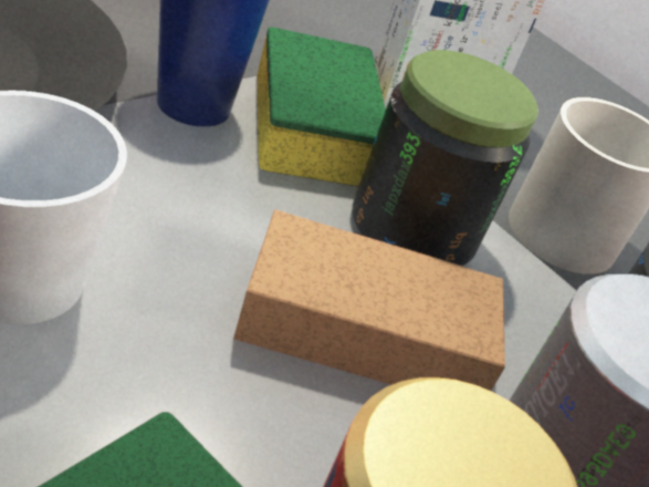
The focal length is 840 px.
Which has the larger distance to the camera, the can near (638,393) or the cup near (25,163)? The cup lies farther out.
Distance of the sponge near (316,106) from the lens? 19.5 inches, roughly.
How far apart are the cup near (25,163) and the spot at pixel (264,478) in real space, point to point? Estimated: 6.9 inches.
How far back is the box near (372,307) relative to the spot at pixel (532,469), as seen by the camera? My estimate is 6.5 inches.
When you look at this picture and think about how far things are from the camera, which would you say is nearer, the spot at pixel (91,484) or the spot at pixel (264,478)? Looks like the spot at pixel (91,484).
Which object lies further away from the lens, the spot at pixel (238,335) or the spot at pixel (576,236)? It's the spot at pixel (576,236).
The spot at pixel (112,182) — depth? The camera is 13.3 inches from the spot at pixel (112,182).
